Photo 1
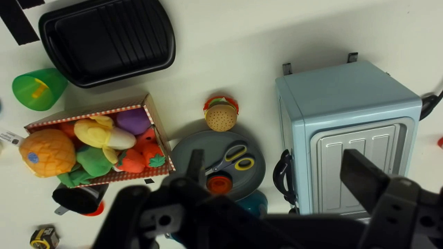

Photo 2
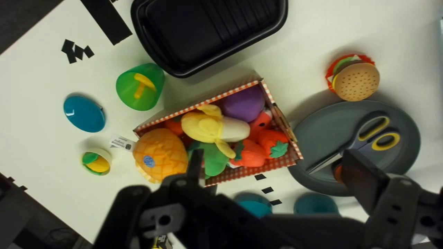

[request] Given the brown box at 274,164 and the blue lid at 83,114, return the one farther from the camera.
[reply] the blue lid
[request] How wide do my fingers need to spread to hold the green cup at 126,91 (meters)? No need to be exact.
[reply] 0.09 m
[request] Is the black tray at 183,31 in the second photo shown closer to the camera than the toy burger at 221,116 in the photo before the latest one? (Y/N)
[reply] Y
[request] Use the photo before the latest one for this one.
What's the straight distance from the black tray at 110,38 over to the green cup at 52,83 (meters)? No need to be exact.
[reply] 0.15 m
